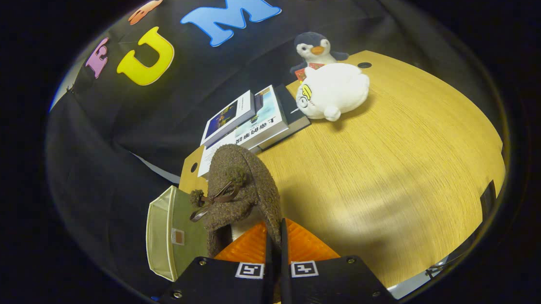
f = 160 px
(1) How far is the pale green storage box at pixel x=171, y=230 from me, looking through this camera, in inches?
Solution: 9.5
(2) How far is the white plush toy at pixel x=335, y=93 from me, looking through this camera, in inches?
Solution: 11.9
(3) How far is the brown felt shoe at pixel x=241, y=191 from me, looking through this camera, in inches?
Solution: 5.5
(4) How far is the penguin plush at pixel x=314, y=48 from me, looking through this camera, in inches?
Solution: 12.7
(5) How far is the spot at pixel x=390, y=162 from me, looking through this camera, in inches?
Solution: 9.4
